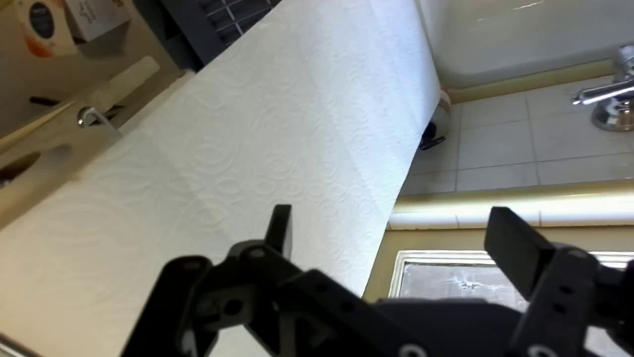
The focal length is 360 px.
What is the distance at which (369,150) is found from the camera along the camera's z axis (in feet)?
1.374

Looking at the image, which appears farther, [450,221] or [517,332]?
[450,221]

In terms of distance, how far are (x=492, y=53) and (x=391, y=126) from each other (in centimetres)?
33.0

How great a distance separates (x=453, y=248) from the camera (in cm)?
54.3

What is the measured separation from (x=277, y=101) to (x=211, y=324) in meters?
0.199

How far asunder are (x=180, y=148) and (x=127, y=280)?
0.073 meters

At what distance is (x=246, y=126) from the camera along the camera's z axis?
24.9 centimetres

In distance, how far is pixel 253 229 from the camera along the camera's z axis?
0.838ft

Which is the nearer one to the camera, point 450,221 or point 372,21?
point 372,21

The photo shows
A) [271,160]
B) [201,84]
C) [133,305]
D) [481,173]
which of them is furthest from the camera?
[481,173]

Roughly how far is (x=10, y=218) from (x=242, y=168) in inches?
4.99

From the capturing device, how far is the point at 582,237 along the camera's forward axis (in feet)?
1.569

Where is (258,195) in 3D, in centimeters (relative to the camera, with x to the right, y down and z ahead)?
(-4.4, 1.1, 25.9)

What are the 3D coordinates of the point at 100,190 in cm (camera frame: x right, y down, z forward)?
(-10.0, 0.5, 16.7)

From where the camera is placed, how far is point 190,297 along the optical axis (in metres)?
0.093

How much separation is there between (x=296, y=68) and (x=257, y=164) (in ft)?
0.308

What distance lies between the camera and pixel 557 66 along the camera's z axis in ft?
2.084

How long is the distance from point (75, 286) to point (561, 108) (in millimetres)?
660

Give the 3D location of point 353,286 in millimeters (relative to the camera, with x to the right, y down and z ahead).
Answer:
(36, 112, 382)

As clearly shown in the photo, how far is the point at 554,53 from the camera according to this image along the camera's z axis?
0.626 m

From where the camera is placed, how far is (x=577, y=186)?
18.31 inches

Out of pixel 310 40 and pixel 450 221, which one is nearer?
pixel 310 40

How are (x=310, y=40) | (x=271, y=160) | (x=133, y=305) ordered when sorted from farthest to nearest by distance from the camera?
(x=310, y=40) > (x=271, y=160) > (x=133, y=305)
